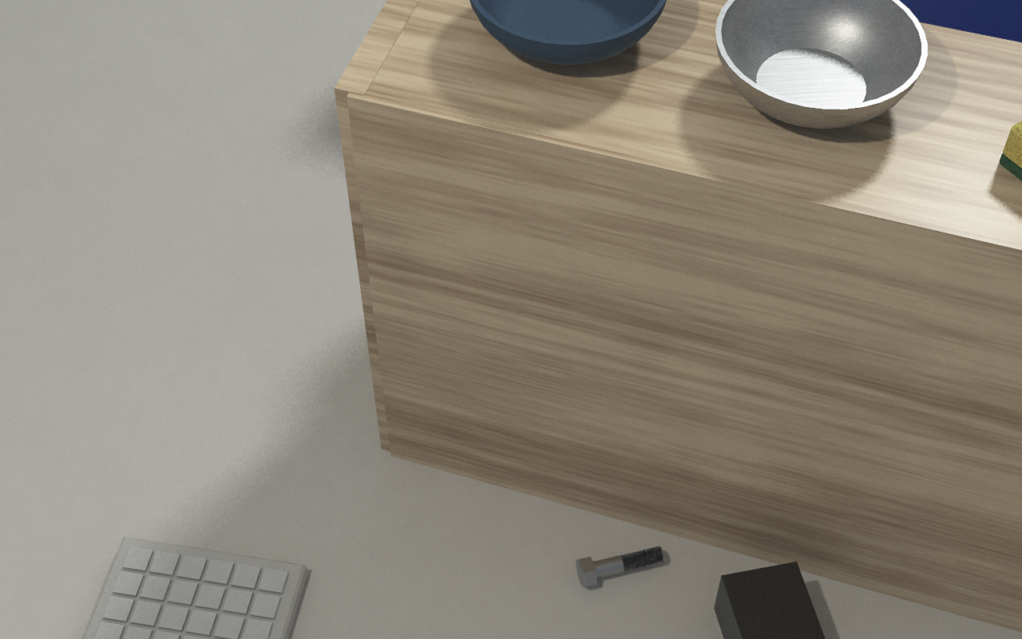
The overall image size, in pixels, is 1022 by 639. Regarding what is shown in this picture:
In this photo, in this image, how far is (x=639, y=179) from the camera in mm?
753

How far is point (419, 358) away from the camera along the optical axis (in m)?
0.942

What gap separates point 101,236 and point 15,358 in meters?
0.132

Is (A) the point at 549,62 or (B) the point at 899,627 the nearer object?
(A) the point at 549,62

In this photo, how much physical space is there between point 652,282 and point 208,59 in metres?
0.659

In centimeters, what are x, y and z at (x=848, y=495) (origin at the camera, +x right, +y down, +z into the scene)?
(21.2, 11.0, 90.5)

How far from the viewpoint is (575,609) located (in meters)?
0.971

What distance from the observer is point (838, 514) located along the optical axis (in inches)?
36.38

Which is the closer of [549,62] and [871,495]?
[549,62]

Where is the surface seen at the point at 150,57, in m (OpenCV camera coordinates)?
(-0.331, -0.241, 1.324)

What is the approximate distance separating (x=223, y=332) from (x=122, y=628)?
26.2 centimetres

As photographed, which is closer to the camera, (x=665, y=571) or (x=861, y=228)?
(x=861, y=228)

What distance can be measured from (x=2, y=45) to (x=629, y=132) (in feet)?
2.623

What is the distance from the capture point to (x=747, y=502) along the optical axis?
3.106 feet

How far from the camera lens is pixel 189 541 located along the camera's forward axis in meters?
1.004

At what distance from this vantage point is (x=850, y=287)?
76.4 centimetres

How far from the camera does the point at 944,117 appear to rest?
765 mm
